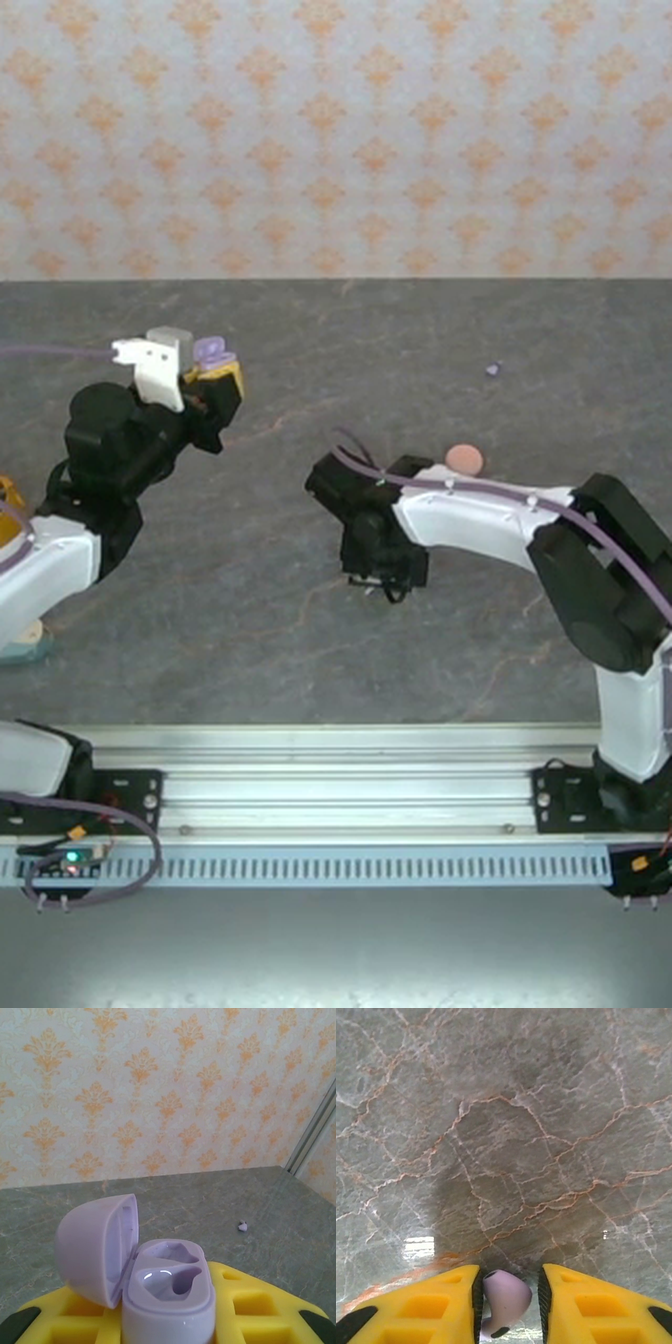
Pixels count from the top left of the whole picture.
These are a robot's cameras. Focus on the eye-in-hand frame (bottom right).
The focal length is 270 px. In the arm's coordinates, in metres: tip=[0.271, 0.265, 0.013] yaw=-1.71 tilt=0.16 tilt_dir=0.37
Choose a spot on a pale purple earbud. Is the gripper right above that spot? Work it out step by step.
Pale purple earbud: pixel (506, 1300)
Going straight down, the gripper lands at: (512, 1276)
Gap right in the image ≈ -0.001 m
Gap up in the image ≈ -0.002 m
Image right, in the arm's axes = (cos(yaw), sin(yaw)) = (cos(-1.71), sin(-1.71)) = (-0.139, -0.990)
Image up, in the arm's axes = (-sin(yaw), cos(yaw)) = (0.990, -0.139)
Move = gap right × image right + gap up × image up = -0.001 × (-0.139, -0.990) + (-0.002) × (0.990, -0.139) = (-0.002, 0.001) m
New position = tip + move = (0.271, 0.265) + (-0.002, 0.001) = (0.269, 0.266) m
Distance to move = √((-0.002)² + 0.001²) = 0.002 m
Lined up (within 0.02 m)? 0.002 < 0.02, so yes
